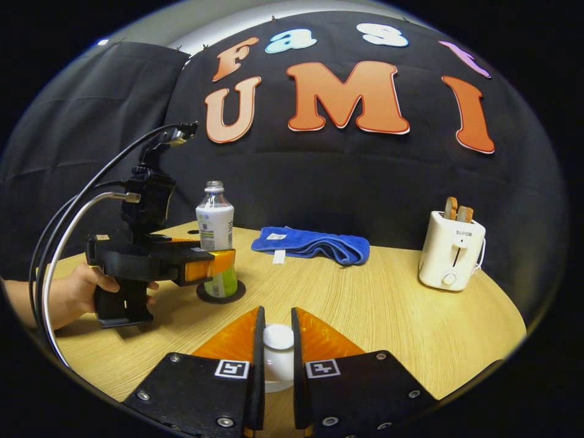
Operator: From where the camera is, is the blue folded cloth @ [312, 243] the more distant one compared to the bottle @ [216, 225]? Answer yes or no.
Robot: yes
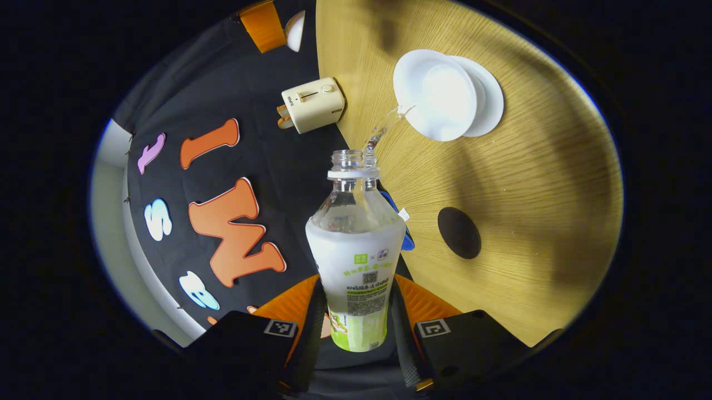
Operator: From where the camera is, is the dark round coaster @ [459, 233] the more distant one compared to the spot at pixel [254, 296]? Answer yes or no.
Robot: no
